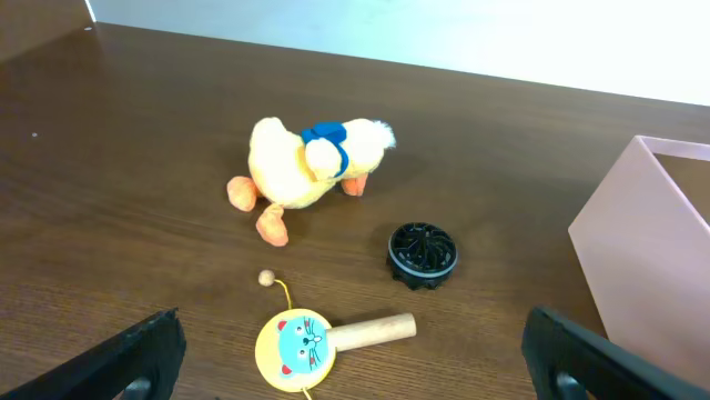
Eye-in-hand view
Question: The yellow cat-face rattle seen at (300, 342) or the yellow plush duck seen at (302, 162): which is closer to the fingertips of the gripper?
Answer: The yellow cat-face rattle

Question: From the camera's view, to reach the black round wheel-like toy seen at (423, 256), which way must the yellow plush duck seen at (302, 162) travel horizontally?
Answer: Right

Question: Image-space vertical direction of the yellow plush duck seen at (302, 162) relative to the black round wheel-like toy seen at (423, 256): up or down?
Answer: Up

